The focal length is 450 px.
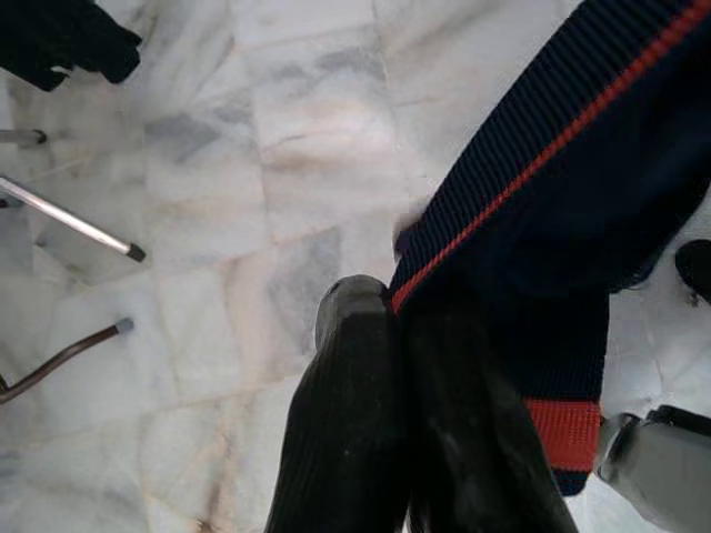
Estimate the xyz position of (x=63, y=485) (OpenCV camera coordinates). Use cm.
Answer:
(-57.6, 42.7, 85.6)

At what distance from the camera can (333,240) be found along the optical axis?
0.80m

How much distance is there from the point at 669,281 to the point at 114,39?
963mm

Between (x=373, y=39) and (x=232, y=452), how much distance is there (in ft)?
2.65

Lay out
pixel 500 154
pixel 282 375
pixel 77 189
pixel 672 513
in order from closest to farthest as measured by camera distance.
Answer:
pixel 500 154
pixel 672 513
pixel 282 375
pixel 77 189

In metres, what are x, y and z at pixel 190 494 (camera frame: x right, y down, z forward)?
(-0.308, 0.413, 0.796)

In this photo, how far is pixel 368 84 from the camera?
832 mm

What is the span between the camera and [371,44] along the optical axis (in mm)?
845

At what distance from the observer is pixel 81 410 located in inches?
34.39

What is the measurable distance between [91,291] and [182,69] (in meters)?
0.51

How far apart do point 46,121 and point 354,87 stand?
0.76 metres

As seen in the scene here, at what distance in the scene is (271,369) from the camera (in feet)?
2.60

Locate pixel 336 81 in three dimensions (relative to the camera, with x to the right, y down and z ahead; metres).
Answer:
(-0.048, -0.352, 0.852)

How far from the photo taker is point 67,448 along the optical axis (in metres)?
0.87

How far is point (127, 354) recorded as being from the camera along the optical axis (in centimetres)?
86.7

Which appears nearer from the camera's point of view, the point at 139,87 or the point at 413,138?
the point at 413,138

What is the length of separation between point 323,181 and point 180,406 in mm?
496

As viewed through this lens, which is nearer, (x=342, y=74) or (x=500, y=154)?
(x=500, y=154)

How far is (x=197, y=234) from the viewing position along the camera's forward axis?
2.870ft

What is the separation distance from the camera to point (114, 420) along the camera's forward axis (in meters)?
0.85

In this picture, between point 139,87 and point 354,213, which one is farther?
point 139,87

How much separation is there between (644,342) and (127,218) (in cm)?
96.5

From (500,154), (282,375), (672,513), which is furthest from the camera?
(282,375)
